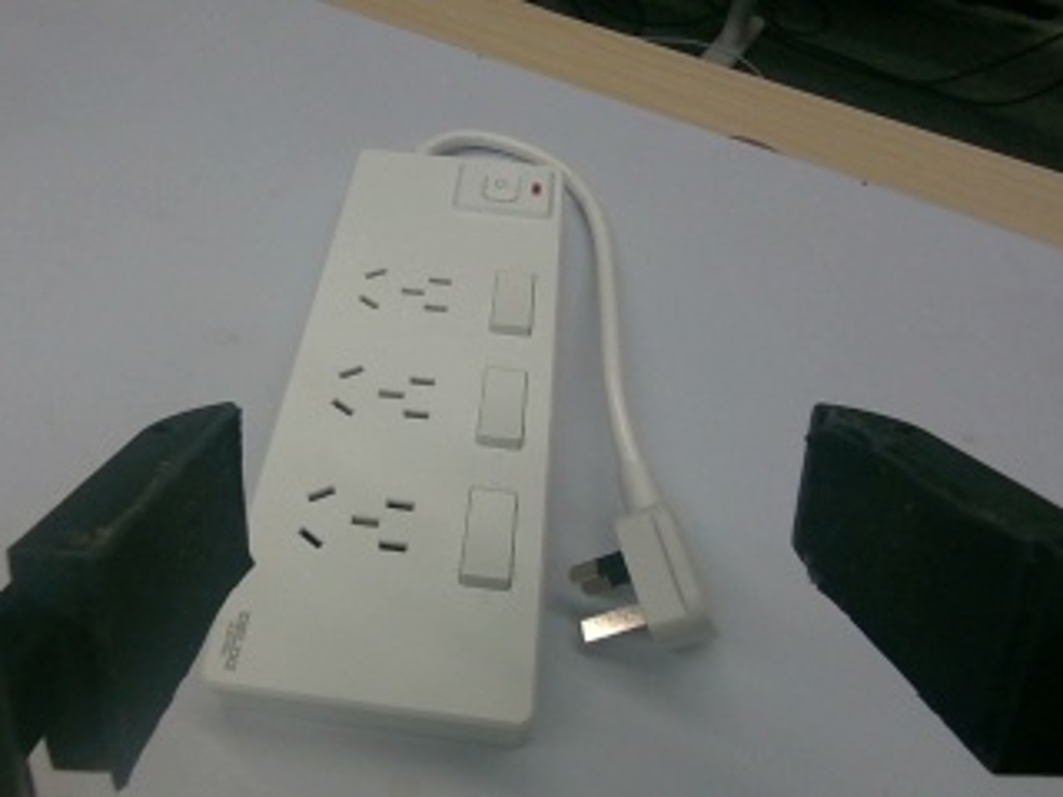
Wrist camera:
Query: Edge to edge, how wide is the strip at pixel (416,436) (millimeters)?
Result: It measures about 84 millimeters.
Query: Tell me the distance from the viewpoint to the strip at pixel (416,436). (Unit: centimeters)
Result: It's 22 centimeters away.
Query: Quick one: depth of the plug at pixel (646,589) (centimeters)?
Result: I'd estimate 19 centimeters.
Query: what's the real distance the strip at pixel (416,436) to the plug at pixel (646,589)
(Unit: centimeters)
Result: Just about 8 centimeters.
